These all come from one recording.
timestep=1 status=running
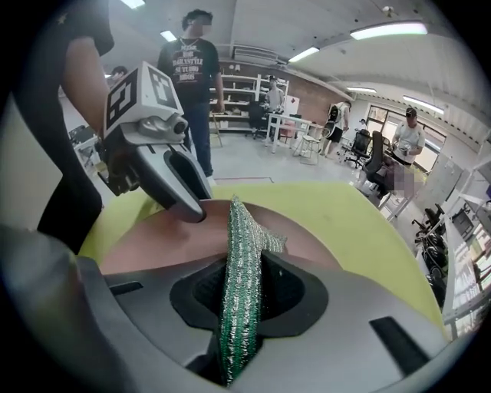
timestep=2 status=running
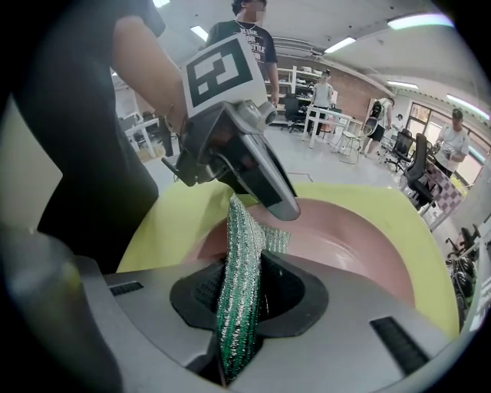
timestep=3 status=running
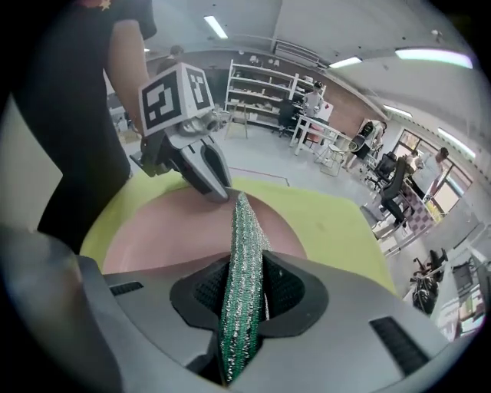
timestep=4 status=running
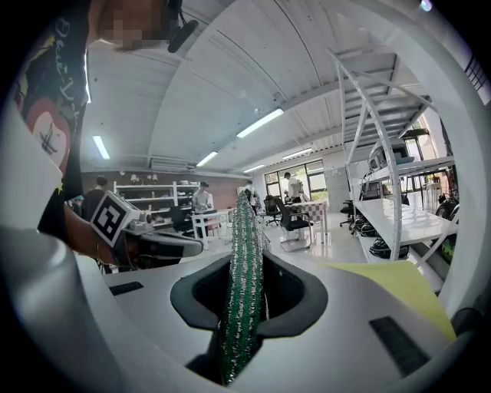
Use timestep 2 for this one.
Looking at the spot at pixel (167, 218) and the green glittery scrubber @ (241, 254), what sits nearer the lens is the green glittery scrubber @ (241, 254).
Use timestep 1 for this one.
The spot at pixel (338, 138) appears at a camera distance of 2.34m.
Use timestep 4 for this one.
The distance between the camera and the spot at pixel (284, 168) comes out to 5.06m.
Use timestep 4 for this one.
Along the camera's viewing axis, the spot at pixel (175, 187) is 3.81m out.
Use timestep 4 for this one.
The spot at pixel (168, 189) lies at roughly 3.66m from the camera.
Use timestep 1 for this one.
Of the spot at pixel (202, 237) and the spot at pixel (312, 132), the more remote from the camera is the spot at pixel (312, 132).
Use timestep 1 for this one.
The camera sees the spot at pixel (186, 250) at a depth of 0.13m.
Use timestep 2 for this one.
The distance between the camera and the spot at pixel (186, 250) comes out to 0.13m.
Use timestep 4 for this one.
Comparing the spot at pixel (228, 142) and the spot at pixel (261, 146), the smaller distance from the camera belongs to the spot at pixel (228, 142).
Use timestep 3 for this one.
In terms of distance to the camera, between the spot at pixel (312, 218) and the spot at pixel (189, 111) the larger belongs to the spot at pixel (312, 218).
